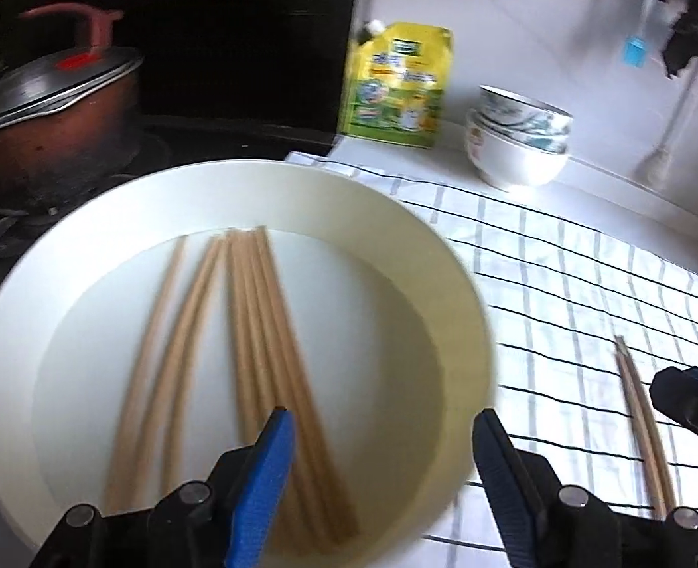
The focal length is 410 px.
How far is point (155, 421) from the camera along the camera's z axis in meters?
0.19

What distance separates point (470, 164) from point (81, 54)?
479 mm

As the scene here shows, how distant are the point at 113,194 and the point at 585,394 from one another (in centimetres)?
37.7

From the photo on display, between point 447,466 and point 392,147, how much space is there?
1.475 feet

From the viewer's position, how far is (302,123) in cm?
51.0

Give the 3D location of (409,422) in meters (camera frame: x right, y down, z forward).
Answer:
(0.033, 0.076, 0.212)

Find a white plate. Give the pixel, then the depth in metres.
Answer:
[451, 293], 0.235 metres

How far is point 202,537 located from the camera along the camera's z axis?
6.5cm

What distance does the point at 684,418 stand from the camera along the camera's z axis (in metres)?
0.11

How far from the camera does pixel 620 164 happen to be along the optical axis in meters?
0.49

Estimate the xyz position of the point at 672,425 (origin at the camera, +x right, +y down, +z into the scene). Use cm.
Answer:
(26.7, 11.3, 24.3)

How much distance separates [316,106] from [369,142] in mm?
90

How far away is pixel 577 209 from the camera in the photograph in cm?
48.3

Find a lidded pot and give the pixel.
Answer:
(46, 127)

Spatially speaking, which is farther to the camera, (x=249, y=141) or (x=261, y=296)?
(x=249, y=141)

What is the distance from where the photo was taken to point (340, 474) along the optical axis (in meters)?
0.19

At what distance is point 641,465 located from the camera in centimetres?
21.7

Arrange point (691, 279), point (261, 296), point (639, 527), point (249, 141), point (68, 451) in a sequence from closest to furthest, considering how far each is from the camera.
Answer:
point (639, 527) < point (68, 451) < point (261, 296) < point (691, 279) < point (249, 141)

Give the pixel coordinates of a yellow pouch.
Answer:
[395, 84]

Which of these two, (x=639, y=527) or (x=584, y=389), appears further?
(x=584, y=389)

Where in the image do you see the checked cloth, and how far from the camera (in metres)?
(617, 293), 0.354 metres
